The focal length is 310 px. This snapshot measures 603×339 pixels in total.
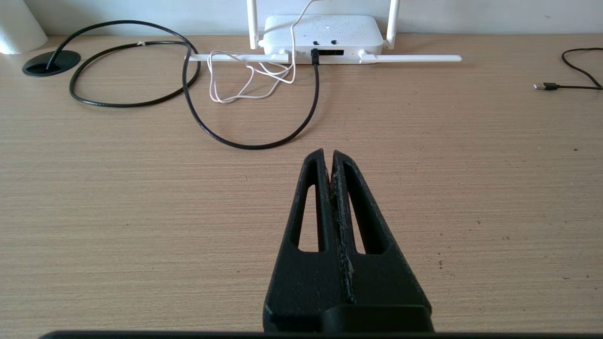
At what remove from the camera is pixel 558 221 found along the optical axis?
0.314m

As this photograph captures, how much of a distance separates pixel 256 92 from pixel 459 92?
0.300 metres

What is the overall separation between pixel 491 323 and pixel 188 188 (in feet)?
1.062

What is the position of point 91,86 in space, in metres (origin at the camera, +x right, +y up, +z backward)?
(-0.331, 0.135, -0.475)

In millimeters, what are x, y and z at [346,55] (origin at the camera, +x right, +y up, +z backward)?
(72, 191, -493)

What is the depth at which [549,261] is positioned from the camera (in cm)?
28.7

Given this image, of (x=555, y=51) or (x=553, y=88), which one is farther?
(x=555, y=51)

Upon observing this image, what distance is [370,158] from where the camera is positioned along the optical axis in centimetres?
36.3

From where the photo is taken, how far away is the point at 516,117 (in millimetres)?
411

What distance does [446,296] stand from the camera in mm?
268

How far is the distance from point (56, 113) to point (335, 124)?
39.8cm

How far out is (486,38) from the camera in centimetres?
54.8

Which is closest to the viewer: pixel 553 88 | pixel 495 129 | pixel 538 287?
pixel 538 287

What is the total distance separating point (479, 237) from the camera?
303mm

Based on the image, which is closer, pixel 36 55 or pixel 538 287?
pixel 538 287

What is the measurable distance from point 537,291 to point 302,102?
1.128ft

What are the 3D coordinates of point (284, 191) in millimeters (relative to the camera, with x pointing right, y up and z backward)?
(-19, -20, -344)

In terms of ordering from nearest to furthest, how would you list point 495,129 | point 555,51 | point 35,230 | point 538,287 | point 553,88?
point 538,287, point 35,230, point 495,129, point 553,88, point 555,51

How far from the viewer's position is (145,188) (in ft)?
1.155

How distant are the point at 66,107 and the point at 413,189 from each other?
1.618 ft

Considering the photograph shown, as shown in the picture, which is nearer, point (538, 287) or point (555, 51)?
point (538, 287)

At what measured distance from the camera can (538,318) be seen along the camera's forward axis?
0.256 m

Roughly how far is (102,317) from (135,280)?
38 mm
